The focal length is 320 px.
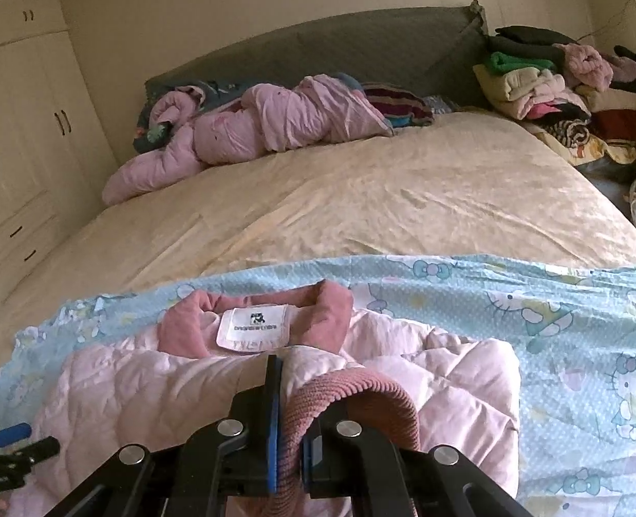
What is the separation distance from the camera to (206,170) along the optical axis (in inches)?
50.22

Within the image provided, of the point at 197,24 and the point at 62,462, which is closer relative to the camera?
the point at 62,462

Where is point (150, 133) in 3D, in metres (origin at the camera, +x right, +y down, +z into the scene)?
(-0.775, -0.616, 1.262)

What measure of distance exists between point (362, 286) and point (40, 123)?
258.7cm

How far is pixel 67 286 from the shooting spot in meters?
0.685

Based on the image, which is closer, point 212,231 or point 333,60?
point 212,231

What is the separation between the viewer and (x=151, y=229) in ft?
2.802

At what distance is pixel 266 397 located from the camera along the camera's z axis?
85mm

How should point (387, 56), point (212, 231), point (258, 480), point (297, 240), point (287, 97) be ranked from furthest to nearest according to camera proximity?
1. point (387, 56)
2. point (287, 97)
3. point (212, 231)
4. point (297, 240)
5. point (258, 480)

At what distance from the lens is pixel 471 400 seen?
204mm

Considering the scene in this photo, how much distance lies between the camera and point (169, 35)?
1.584m

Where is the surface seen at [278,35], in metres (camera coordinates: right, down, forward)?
(-0.192, -1.300, 1.484)

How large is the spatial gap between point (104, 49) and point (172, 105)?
1.387 meters

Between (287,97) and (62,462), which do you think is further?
(287,97)

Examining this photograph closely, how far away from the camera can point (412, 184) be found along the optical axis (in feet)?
2.265

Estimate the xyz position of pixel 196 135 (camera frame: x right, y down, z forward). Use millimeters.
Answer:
(-510, -541, 1220)

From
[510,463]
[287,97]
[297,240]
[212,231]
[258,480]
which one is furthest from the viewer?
[287,97]

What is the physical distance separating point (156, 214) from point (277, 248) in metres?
0.635

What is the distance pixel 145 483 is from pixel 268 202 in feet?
2.448

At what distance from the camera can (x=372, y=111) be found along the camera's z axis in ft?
3.268

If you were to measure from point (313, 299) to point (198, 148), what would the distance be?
1.120 meters

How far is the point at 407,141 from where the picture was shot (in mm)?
992

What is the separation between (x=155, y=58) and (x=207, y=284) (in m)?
2.151
